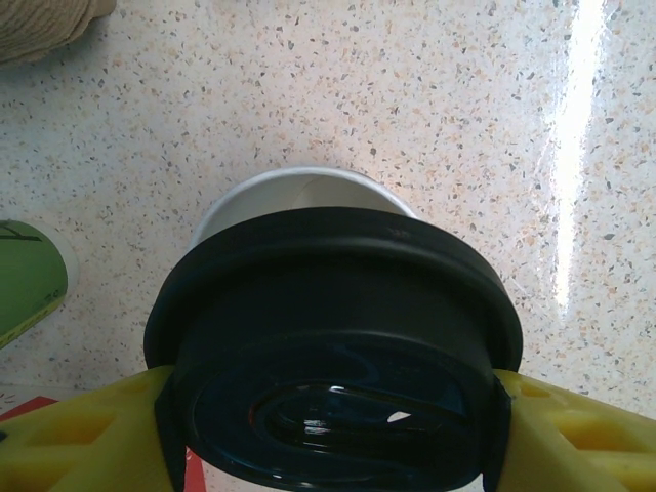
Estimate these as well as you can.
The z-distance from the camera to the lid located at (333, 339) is 7 centimetres.
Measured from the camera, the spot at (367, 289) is 7 centimetres away.
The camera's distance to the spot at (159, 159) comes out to 24 centimetres.
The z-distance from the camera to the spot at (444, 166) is 22 centimetres.
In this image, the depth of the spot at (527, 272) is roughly 23 centimetres.
